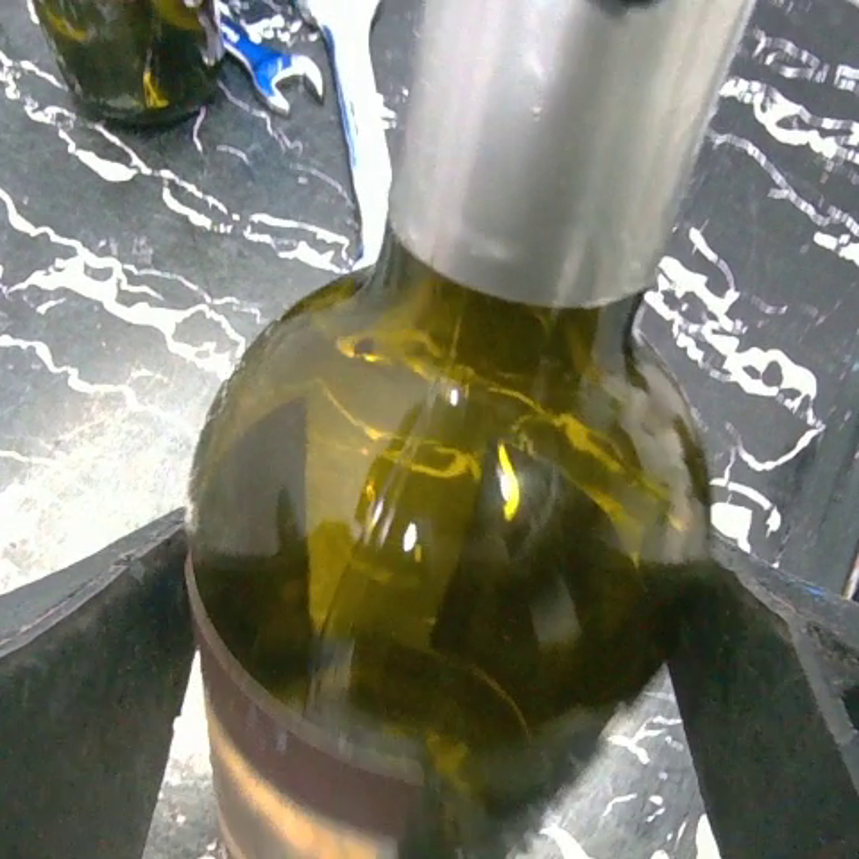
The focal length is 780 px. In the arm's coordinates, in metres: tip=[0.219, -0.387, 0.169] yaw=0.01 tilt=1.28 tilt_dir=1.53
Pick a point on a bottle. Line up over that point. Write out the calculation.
Bottle: at (135, 45)
Spot straight below the gripper: (428, 529)
Gap right in the picture ≈ -0.106 m
Gap up in the picture ≈ 0.223 m
Picture right, in the arm's axes = (cos(yaw), sin(yaw)) = (cos(0.01), sin(0.01)) = (1.000, 0.010)
Picture up, in the arm's axes = (-sin(yaw), cos(yaw)) = (-0.010, 1.000)
Move = gap right · picture right + gap up · picture up = -0.106 · (1.000, 0.010) + 0.223 · (-0.010, 1.000) = (-0.108, 0.222) m
Goal = tip + move = (0.219, -0.387) + (-0.108, 0.222) = (0.111, -0.165) m
Distance to move = √((-0.108)² + 0.222²) = 0.247 m
Lined up already (within 0.02 m)? 0.247 ≥ 0.02, so no
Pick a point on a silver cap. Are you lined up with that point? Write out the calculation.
Silver cap: at (562, 97)
Spot straight below the gripper: (428, 529)
Gap right in the picture ≈ -0.002 m
Gap up in the picture ≈ 0.012 m
Picture right, in the arm's axes = (cos(yaw), sin(yaw)) = (cos(0.01), sin(0.01)) = (1.000, 0.010)
Picture up, in the arm's axes = (-sin(yaw), cos(yaw)) = (-0.010, 1.000)
Move = gap right · picture right + gap up · picture up = -0.002 · (1.000, 0.010) + 0.012 · (-0.010, 1.000) = (-0.002, 0.012) m
Goal = tip + move = (0.219, -0.387) + (-0.002, 0.012) = (0.217, -0.375) m
Distance to move = √((-0.002)² + 0.012²) = 0.012 m
Lined up (within 0.02 m)? 0.012 < 0.02, so yes
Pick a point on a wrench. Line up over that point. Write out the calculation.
Wrench: at (373, 156)
Spot straight below the gripper: (428, 529)
Gap right in the picture ≈ -0.007 m
Gap up in the picture ≈ 0.219 m
Picture right, in the arm's axes = (cos(yaw), sin(yaw)) = (cos(0.01), sin(0.01)) = (1.000, 0.010)
Picture up, in the arm's axes = (-sin(yaw), cos(yaw)) = (-0.010, 1.000)
Move = gap right · picture right + gap up · picture up = -0.007 · (1.000, 0.010) + 0.219 · (-0.010, 1.000) = (-0.009, 0.219) m
Goal = tip + move = (0.219, -0.387) + (-0.009, 0.219) = (0.210, -0.168) m
Distance to move = √((-0.009)² + 0.219²) = 0.219 m
Lined up already (within 0.02 m)? 0.219 ≥ 0.02, so no
